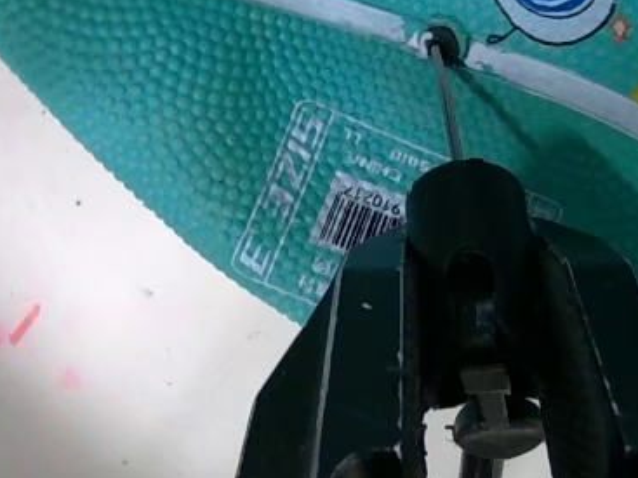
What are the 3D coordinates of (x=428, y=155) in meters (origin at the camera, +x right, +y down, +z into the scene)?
(0.019, -0.015, 0.116)

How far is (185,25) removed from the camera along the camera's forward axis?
0.390 ft

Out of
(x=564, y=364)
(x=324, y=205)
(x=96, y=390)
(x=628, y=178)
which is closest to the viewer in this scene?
(x=564, y=364)

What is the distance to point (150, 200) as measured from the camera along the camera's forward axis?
13.0 cm

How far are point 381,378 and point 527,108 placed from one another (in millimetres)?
59

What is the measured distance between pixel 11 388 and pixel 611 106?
193mm

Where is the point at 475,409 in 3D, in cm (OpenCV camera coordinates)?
(2.1, 2.3, 8.9)

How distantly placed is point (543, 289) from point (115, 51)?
0.082 m

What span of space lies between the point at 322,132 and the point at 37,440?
0.148 metres

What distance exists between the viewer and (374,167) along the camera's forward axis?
0.387 ft

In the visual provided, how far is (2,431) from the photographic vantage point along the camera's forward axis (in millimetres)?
217

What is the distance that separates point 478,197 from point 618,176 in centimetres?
2.6

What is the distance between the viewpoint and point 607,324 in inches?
2.76

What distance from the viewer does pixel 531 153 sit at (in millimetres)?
108

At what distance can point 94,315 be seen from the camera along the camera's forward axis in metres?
0.210

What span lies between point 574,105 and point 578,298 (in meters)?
0.039

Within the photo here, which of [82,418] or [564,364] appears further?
[82,418]

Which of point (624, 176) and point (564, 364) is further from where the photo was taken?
point (624, 176)

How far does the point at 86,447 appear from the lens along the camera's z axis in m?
0.208

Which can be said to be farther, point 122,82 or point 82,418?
point 82,418

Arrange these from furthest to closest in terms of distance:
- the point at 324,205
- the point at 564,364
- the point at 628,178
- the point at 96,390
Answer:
the point at 96,390 > the point at 324,205 > the point at 628,178 > the point at 564,364

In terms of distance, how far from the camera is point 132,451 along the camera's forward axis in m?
0.203

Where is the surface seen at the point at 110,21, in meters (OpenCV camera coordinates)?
(-0.036, -0.038, 0.119)
